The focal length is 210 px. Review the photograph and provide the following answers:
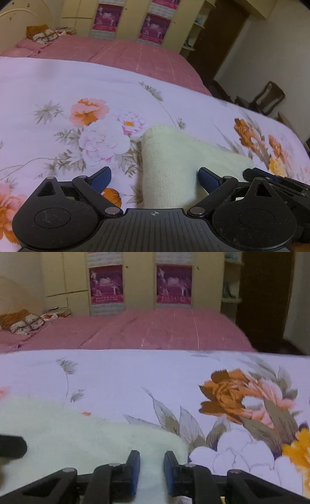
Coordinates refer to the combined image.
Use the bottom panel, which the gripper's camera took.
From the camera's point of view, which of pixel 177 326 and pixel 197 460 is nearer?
pixel 197 460

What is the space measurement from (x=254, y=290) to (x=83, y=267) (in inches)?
88.32

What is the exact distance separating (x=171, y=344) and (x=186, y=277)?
1.469m

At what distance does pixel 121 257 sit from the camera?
207.9 cm

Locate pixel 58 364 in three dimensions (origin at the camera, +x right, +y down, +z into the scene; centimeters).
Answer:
(-16.5, -2.8, 33.9)

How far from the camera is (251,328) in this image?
2.852m

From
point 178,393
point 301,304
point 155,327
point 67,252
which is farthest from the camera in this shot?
point 301,304

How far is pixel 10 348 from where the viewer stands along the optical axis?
1.269 meters

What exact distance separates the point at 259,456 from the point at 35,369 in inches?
14.00

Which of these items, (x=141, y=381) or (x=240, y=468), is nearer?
(x=240, y=468)

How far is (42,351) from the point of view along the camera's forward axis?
1.284 feet

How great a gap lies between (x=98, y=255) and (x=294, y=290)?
2.733 meters

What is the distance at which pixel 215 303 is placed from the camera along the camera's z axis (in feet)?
7.601

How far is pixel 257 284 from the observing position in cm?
252.6

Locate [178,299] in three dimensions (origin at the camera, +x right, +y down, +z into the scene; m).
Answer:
(0.265, -0.915, 2.317)

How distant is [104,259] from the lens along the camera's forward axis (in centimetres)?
208.6

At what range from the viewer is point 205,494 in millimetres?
67
